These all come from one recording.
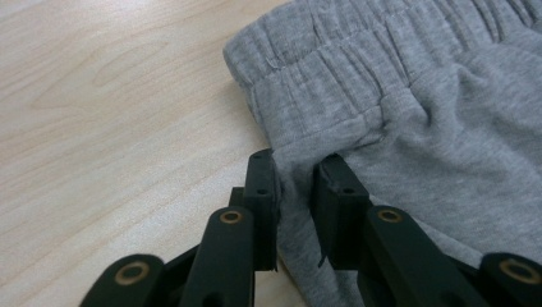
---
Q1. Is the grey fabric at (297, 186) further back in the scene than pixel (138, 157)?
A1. nope

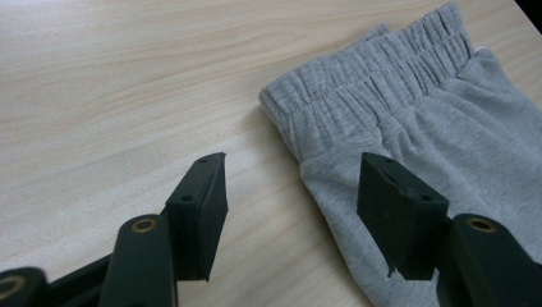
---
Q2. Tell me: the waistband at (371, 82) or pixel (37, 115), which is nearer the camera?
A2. pixel (37, 115)

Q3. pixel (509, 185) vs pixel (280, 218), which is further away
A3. pixel (509, 185)

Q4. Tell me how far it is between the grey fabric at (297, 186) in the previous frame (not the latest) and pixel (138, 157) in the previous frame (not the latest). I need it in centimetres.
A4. 7.0 cm

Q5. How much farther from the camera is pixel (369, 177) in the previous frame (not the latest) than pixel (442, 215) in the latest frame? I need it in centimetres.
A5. 2.0 cm

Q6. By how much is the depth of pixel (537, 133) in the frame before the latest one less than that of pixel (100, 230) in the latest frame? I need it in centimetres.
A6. 2.8 cm

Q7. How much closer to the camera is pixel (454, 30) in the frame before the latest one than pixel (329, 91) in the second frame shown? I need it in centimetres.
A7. 6.6 cm

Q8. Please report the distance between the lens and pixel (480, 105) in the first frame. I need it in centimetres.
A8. 8.6 cm

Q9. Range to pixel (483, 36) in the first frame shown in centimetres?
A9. 9.1 cm

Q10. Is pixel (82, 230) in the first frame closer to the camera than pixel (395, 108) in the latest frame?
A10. yep

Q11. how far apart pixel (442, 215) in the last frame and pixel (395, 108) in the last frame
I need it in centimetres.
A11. 11.9 cm

